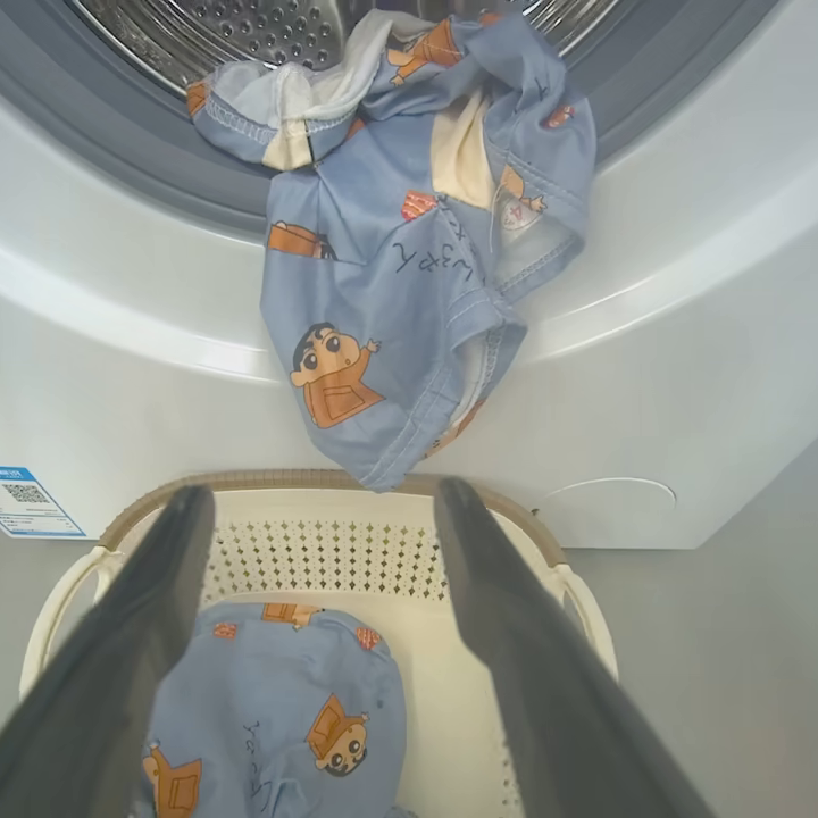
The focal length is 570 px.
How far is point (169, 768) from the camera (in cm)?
32.0
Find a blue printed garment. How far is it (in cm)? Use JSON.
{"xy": [428, 138], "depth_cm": 22.3}
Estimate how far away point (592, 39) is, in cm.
20.9
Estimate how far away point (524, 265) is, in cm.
23.4
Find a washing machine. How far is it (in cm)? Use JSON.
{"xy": [9, 219], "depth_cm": 24.6}
